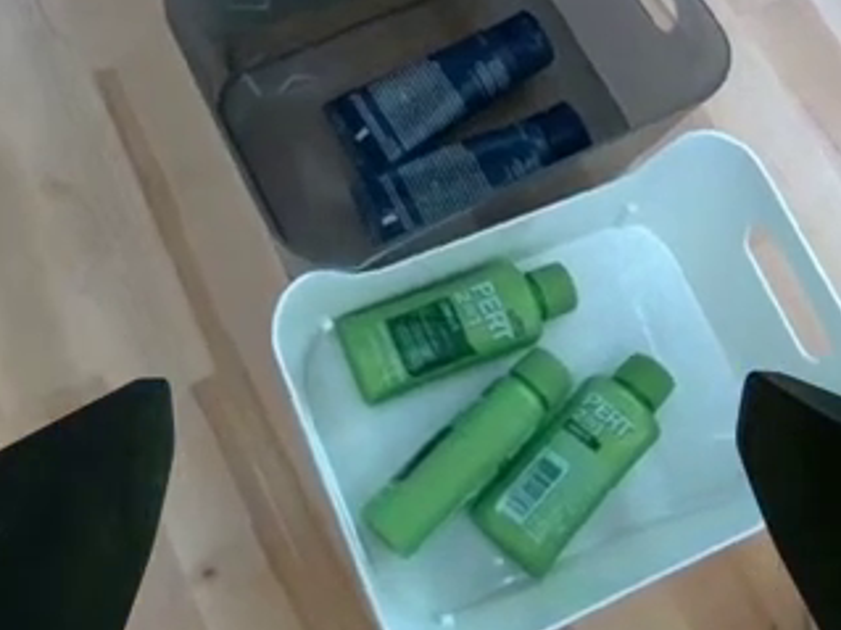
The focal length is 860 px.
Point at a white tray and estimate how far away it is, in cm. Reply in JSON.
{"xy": [647, 238], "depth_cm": 39.4}
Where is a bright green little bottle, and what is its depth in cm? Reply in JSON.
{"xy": [470, 320], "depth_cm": 34.8}
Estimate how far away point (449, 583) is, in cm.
34.0
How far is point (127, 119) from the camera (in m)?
0.40
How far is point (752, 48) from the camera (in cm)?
43.4
